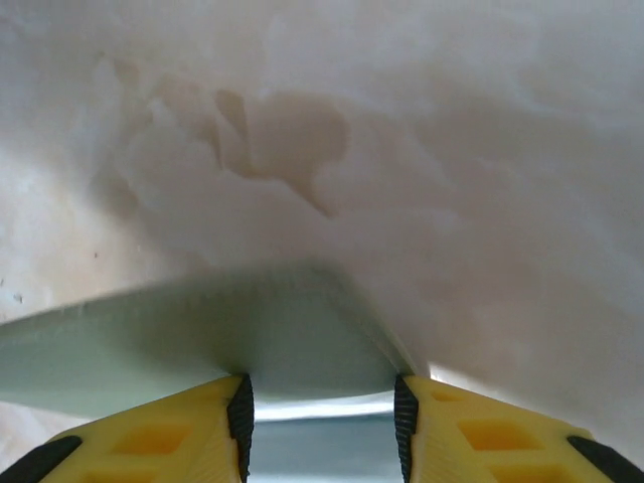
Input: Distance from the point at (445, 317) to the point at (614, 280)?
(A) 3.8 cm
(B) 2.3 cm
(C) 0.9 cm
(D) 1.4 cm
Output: (A)
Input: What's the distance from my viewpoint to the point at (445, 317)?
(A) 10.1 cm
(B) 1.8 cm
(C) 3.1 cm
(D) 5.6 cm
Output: (A)
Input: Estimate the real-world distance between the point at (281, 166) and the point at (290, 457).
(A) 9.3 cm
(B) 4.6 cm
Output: (A)
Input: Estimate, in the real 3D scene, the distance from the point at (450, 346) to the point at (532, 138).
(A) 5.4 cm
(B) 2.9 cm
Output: (A)
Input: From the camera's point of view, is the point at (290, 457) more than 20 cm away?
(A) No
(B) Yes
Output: (A)
